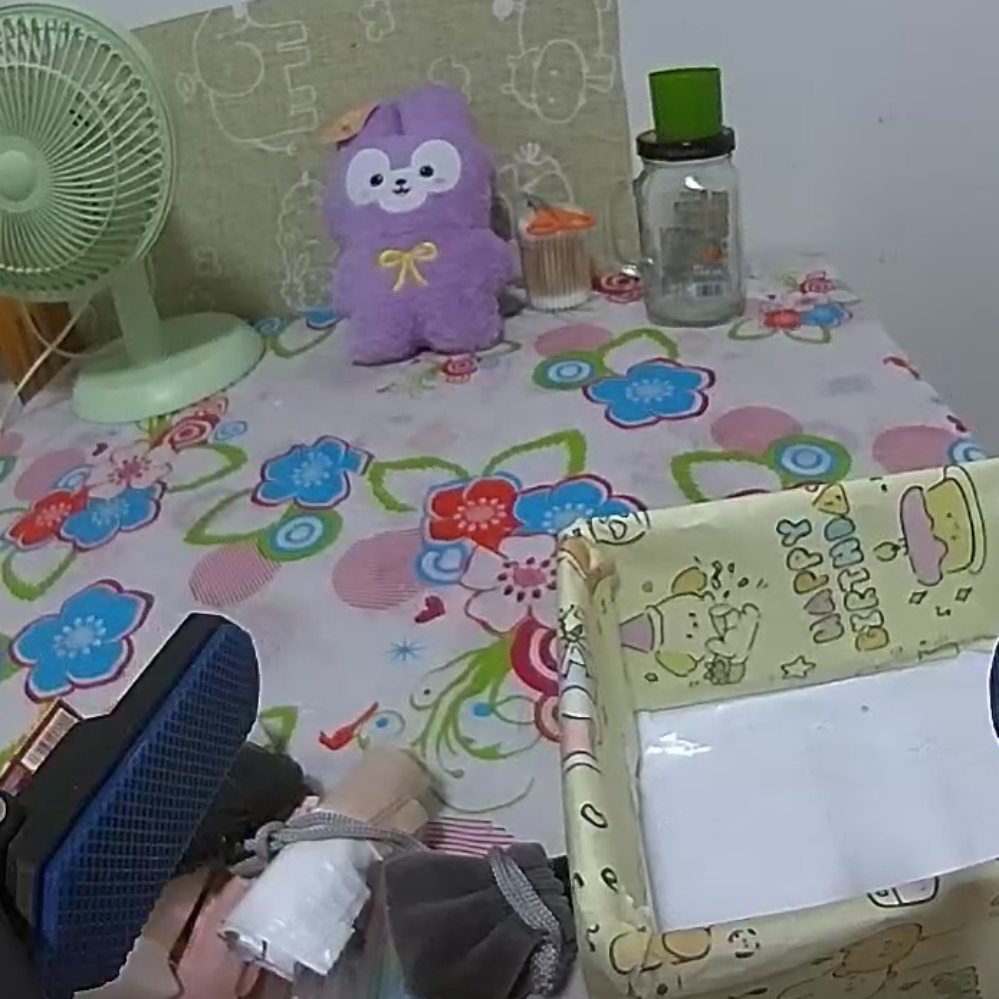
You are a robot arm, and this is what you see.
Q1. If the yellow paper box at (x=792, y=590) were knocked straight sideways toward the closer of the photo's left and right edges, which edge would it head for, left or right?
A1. right

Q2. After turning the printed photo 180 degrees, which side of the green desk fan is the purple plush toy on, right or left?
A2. left

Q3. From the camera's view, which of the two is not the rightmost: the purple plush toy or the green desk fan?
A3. the green desk fan

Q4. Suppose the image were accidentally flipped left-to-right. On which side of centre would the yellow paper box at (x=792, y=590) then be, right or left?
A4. left

